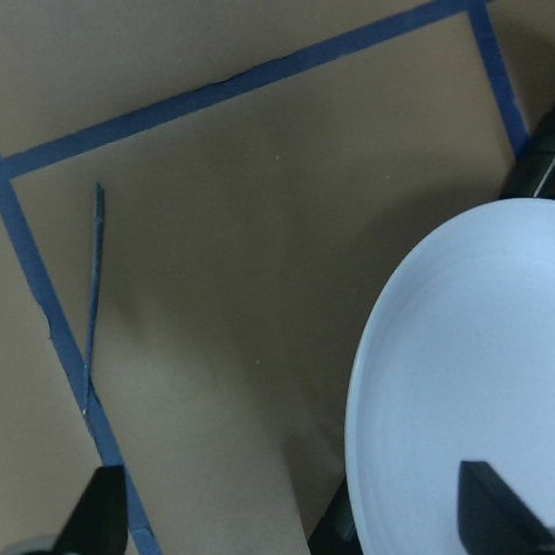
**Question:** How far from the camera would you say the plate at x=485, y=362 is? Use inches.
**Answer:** 9.7 in.

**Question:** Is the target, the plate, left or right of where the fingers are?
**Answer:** Right.

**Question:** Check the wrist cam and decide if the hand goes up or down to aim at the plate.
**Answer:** Up.

